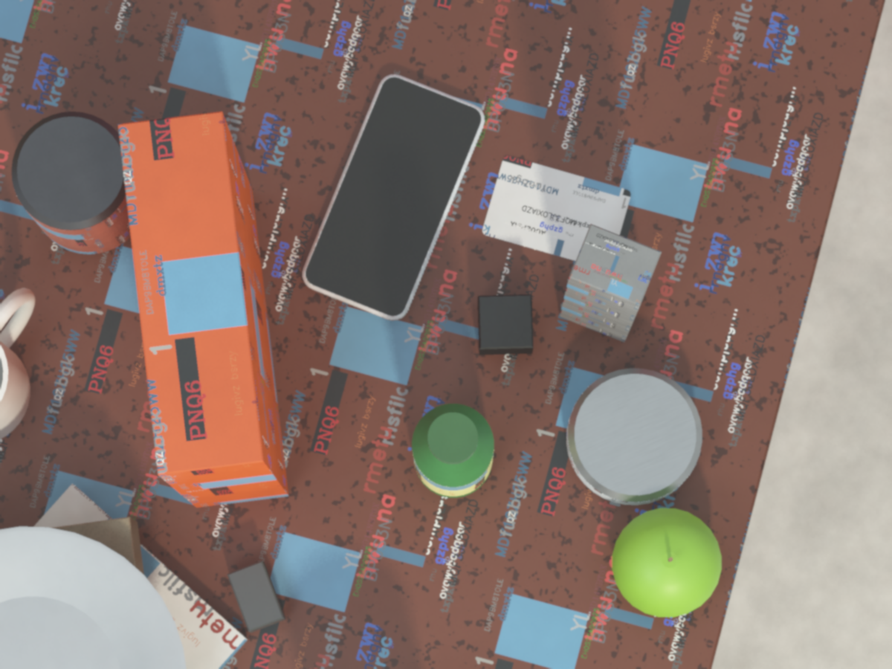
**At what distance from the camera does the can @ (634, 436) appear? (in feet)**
6.7

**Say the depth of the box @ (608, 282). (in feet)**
6.2

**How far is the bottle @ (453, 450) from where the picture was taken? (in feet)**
6.3

